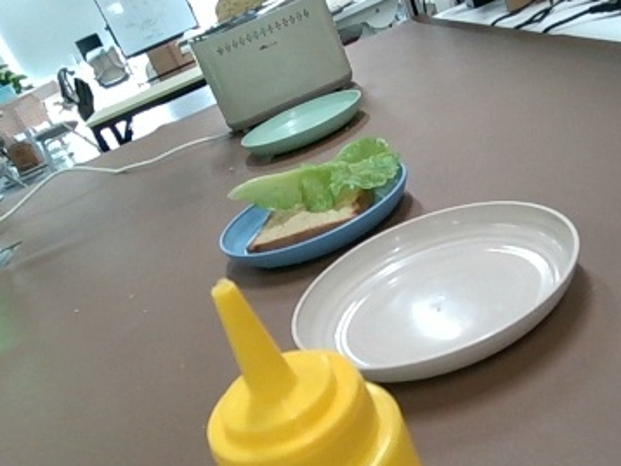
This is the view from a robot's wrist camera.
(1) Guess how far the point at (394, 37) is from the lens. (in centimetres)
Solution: 161.9 centimetres
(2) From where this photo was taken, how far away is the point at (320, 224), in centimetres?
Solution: 62.5 centimetres
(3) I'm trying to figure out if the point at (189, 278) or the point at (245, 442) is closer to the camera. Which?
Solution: The point at (245, 442)
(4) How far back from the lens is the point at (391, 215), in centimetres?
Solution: 63.6 centimetres
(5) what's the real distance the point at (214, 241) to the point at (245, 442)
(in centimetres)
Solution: 65.0 centimetres
